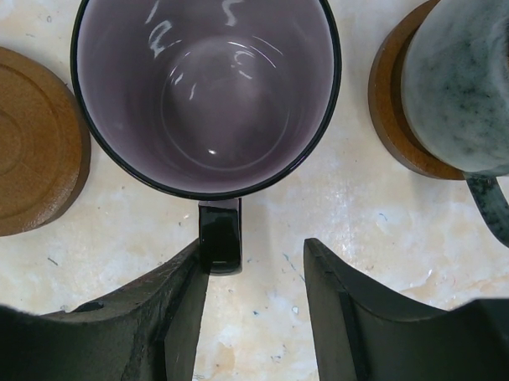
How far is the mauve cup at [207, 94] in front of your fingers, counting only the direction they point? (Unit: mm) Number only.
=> 89
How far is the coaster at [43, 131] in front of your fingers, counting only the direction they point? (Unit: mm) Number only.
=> 71
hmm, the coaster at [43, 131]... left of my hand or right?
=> left
